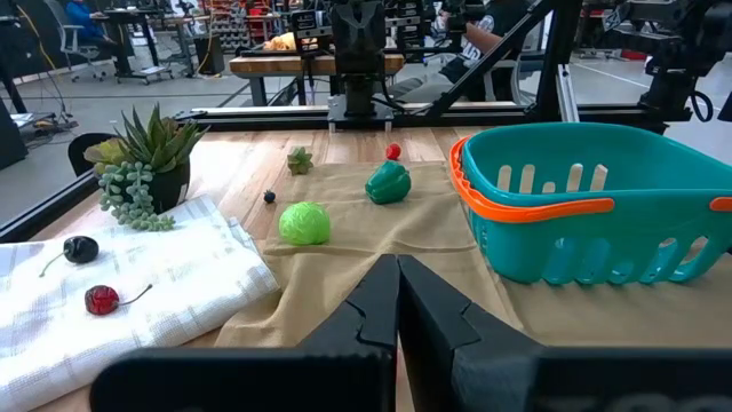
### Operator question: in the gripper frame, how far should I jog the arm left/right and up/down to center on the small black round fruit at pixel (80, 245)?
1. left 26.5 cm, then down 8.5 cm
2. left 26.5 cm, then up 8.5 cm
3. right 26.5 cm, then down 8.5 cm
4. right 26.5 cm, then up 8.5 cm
1

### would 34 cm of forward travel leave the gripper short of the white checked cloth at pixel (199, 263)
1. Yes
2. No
2

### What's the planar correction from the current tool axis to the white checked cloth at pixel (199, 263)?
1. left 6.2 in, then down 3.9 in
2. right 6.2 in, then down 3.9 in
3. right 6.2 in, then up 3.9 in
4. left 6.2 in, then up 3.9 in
1

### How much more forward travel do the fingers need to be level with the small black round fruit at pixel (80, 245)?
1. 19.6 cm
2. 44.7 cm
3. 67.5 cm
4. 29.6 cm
1

